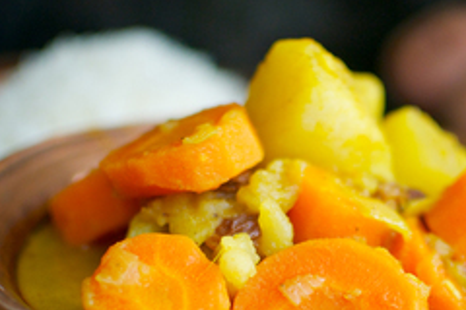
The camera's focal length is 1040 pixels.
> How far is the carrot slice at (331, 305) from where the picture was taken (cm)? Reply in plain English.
In camera coordinates, the carrot slice at (331, 305) has a depth of 19.3 cm.
